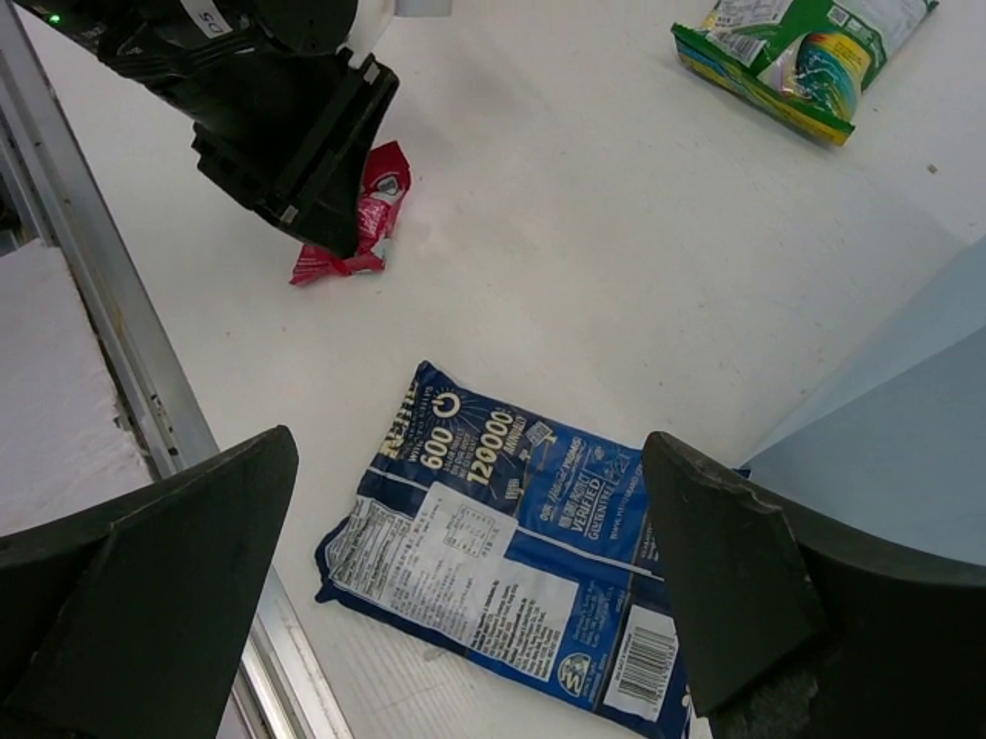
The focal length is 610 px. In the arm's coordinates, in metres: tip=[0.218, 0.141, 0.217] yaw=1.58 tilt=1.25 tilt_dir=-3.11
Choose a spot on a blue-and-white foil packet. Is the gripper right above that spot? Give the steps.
Blue-and-white foil packet: pixel (509, 539)
Going straight down, the gripper lands at: (503, 529)
Offset right in the picture ≈ 0.003 m
Offset up in the picture ≈ -0.005 m
Picture right, in the arm's axes = (cos(yaw), sin(yaw)) = (cos(1.58), sin(1.58)) = (-0.009, 1.000)
Picture up, in the arm's axes = (-sin(yaw), cos(yaw)) = (-1.000, -0.009)
Move = offset right · picture right + offset up · picture up = 0.003 · (-0.009, 1.000) + (-0.005) · (-1.000, -0.009) = (0.005, 0.003) m
New position = tip + move = (0.218, 0.141) + (0.005, 0.003) = (0.223, 0.144) m
Distance to move = √(0.005² + 0.003²) = 0.006 m
Lined up (within 0.02 m)? 0.006 < 0.02, so yes
